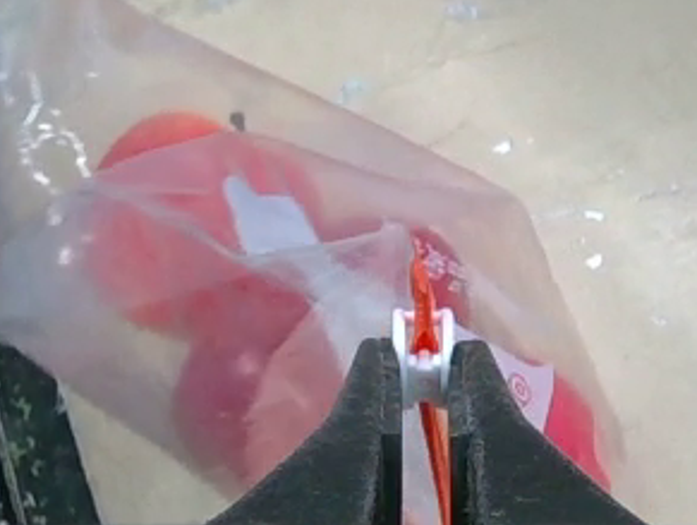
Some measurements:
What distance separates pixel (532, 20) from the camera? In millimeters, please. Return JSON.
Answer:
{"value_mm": 452}
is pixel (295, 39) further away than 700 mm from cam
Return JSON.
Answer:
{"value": false}
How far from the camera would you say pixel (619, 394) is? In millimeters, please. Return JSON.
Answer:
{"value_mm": 359}
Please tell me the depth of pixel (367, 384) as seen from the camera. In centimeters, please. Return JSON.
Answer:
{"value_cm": 12.2}
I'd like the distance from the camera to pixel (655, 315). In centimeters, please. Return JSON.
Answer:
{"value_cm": 36.9}
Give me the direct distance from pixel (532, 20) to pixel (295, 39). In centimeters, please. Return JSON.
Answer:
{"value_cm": 12.2}
